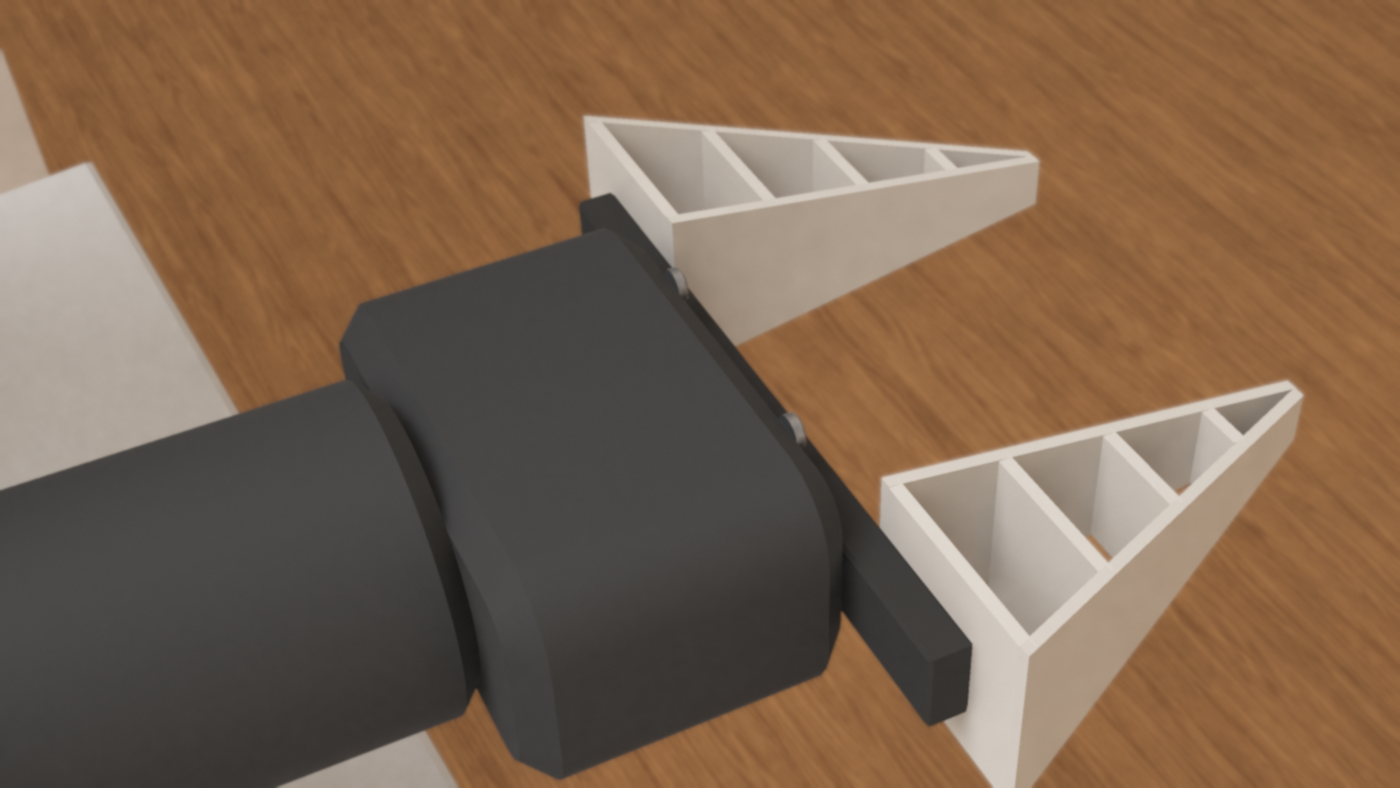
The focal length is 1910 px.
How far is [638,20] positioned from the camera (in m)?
2.073

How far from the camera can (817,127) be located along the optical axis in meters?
1.937

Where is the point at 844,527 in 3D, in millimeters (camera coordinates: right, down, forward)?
(18, 16, 235)

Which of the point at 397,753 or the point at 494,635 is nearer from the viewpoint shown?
the point at 494,635

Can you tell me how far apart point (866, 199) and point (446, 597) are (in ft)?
0.322

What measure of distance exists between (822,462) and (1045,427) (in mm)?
1431

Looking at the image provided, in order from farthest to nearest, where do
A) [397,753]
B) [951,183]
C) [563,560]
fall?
[397,753]
[951,183]
[563,560]

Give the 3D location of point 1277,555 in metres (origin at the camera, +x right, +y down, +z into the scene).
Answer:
(0.466, 0.130, 1.543)

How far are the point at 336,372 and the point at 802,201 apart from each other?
4.883 feet

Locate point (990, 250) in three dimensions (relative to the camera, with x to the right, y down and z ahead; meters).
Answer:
(0.274, -0.135, 1.802)

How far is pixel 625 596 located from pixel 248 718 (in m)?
0.045

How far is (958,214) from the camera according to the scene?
0.971 feet

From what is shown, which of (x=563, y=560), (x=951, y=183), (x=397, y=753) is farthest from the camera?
(x=397, y=753)

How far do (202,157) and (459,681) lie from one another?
1802 mm

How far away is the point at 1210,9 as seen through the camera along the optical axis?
2044mm

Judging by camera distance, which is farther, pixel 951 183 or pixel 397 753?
pixel 397 753

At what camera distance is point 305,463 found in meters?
0.223

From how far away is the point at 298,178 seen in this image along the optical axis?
191.6 centimetres

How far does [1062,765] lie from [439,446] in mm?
1253

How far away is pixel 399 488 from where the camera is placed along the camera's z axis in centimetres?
22.3

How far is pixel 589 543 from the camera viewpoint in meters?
0.219

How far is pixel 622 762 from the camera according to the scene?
1.436m

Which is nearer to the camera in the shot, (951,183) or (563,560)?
(563,560)
